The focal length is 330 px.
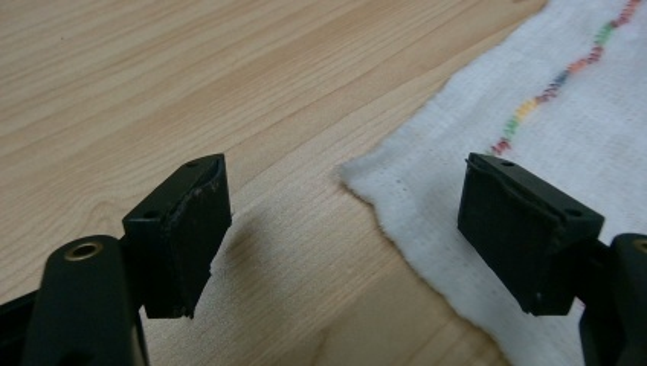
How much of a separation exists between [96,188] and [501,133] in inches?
5.84

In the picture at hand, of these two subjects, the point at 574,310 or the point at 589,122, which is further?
the point at 589,122

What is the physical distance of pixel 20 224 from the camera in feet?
0.361

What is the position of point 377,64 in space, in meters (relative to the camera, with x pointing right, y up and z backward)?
(0.023, 0.050, -0.140)

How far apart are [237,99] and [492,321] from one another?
0.117 meters

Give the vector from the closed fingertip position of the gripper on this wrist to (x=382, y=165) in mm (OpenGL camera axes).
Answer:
(11, 14, -5)

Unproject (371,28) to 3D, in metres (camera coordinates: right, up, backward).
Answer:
(0.022, 0.070, -0.149)

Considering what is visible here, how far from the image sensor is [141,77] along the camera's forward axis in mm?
138

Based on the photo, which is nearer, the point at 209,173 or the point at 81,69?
the point at 209,173

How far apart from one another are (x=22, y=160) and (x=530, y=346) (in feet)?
0.591

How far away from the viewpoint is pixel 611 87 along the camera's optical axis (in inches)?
5.25

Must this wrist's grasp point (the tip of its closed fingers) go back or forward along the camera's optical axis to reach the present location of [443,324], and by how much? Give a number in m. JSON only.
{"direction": "back", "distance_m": 0.018}

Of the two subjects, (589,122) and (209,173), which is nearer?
(209,173)

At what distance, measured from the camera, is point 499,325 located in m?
0.095

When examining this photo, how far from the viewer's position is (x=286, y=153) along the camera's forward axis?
0.398ft

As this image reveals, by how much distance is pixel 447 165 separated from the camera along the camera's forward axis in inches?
4.66

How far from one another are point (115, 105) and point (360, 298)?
0.392ft

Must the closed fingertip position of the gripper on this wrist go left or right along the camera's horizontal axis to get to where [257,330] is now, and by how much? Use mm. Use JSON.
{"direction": "left", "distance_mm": 29}

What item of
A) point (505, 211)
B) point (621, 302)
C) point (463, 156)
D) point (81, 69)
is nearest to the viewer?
point (621, 302)

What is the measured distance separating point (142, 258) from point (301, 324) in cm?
5.0

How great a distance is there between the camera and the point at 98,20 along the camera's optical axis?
0.153 meters

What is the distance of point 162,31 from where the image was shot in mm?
150

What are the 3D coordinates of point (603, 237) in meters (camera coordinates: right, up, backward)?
(0.091, -0.017, -0.106)

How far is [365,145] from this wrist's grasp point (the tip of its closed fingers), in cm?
2.4

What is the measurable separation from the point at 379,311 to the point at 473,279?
0.031 m

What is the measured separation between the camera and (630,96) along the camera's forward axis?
0.431ft

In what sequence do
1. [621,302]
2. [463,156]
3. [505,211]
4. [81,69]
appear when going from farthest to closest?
[81,69]
[463,156]
[505,211]
[621,302]
